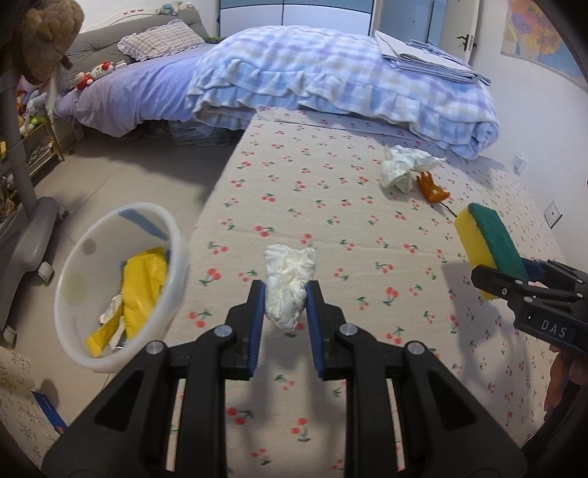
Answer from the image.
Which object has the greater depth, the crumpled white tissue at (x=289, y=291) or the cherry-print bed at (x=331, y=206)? cherry-print bed
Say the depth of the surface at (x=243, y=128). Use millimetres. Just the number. 553
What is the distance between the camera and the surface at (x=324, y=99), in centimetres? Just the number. 35.6
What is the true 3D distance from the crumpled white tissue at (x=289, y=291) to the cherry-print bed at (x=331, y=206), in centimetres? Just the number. 14.5
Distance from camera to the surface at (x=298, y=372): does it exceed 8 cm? yep
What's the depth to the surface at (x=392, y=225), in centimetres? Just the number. 22.9
